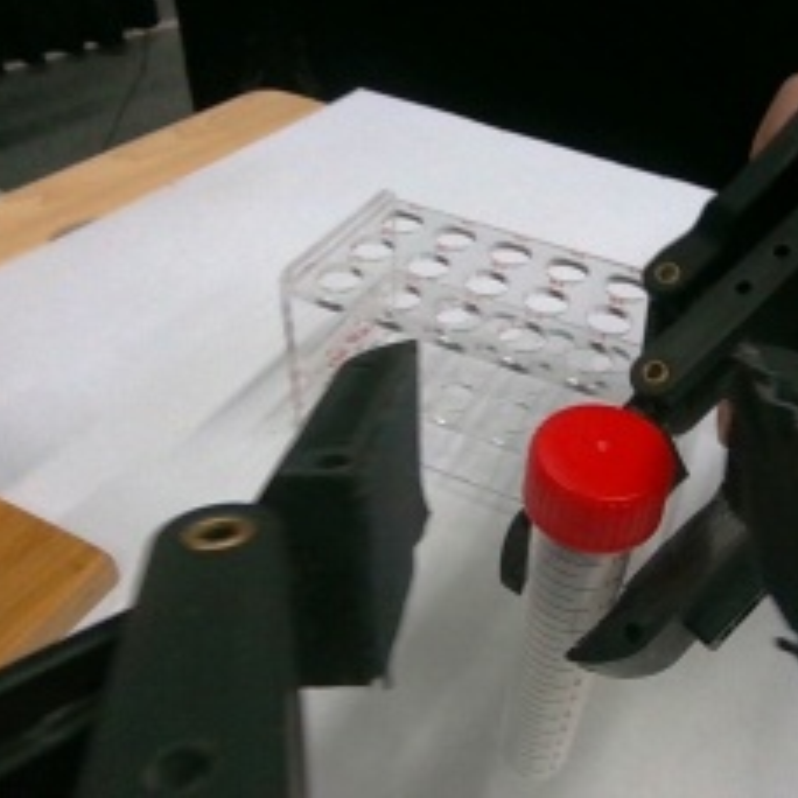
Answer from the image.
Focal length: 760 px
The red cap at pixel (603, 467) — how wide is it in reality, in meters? roughly 0.021 meters
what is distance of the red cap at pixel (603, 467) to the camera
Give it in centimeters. About 10.7 centimeters from the camera.
